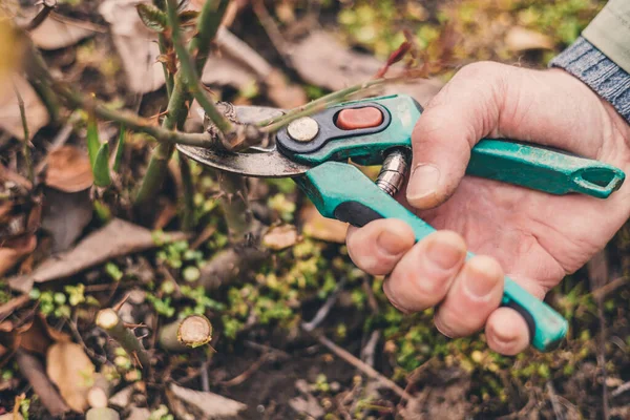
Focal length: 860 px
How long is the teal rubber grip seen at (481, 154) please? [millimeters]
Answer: It comes to about 163mm.
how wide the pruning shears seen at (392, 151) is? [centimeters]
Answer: About 5.3cm across.
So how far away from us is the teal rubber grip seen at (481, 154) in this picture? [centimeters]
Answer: It's 42.8cm away.
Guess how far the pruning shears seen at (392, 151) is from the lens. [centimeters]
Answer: Around 42.0cm.
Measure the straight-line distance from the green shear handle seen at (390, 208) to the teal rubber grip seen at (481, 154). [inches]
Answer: It's about 2.7in.
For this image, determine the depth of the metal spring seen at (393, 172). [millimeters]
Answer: Estimated at 409mm.
